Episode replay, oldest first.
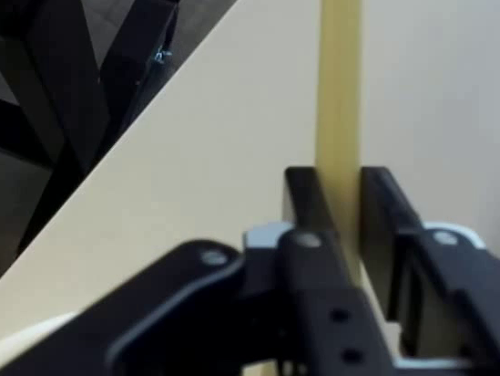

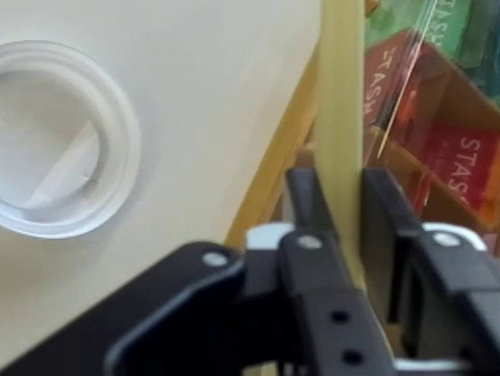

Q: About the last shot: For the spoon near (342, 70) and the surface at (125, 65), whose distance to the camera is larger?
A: the surface at (125, 65)
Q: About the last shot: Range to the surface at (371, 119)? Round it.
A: 14 inches
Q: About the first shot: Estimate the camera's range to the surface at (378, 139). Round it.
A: 13 inches
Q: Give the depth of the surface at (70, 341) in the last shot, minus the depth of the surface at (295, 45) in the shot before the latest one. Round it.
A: -9 inches
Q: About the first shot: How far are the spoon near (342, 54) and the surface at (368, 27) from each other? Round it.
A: 7 inches
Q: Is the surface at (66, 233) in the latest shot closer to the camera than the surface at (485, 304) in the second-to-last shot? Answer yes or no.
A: no
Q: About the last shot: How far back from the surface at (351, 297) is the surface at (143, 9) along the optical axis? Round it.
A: 10 inches
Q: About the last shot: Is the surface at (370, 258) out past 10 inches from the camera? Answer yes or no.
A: no
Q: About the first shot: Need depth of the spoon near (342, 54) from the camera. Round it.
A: 7 inches
